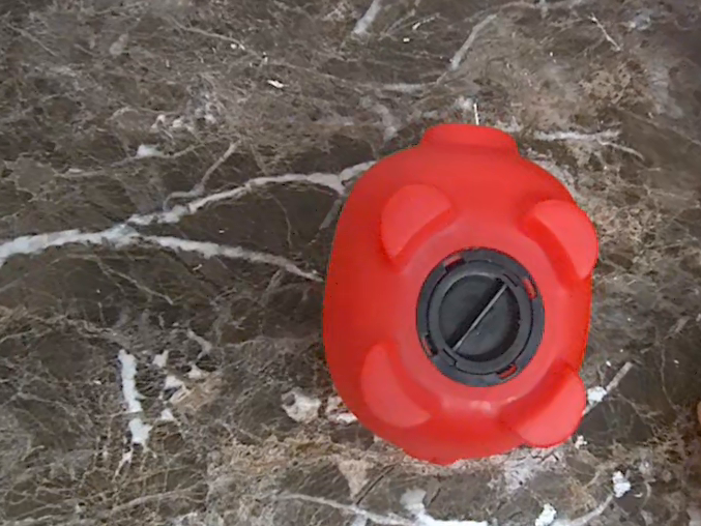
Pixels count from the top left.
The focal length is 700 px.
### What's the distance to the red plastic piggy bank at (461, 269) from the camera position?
I'd estimate 0.234 m.

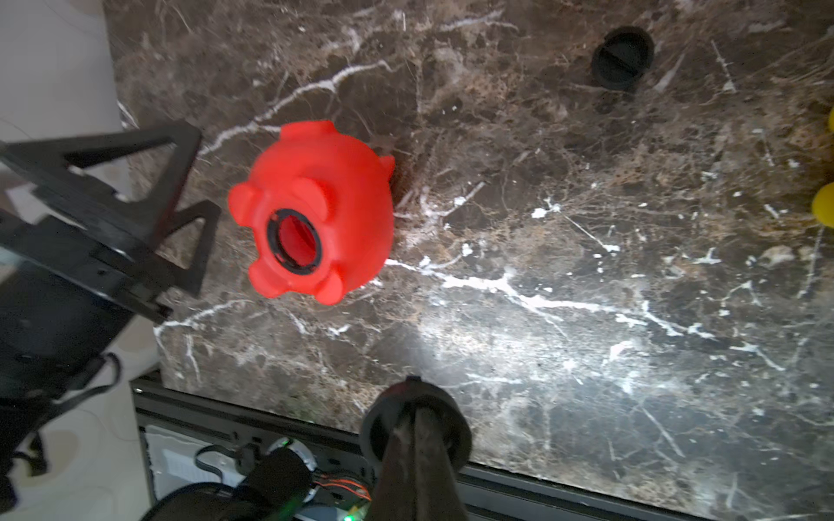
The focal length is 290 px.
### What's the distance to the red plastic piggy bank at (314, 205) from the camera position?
I'd estimate 0.172 m.

